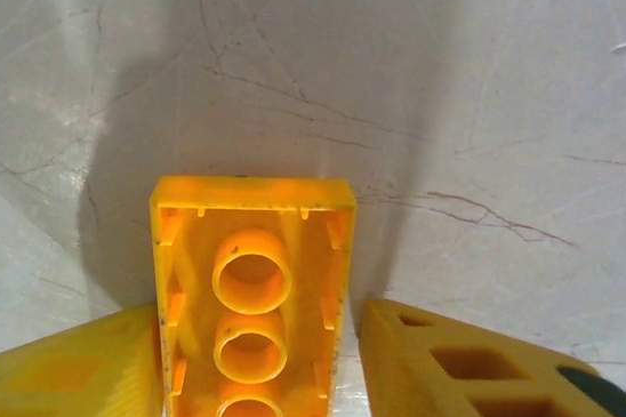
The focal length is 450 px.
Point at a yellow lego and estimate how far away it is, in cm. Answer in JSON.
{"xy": [251, 251], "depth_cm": 7.3}
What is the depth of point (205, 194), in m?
0.070
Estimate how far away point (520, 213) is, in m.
0.084
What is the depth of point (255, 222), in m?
0.078
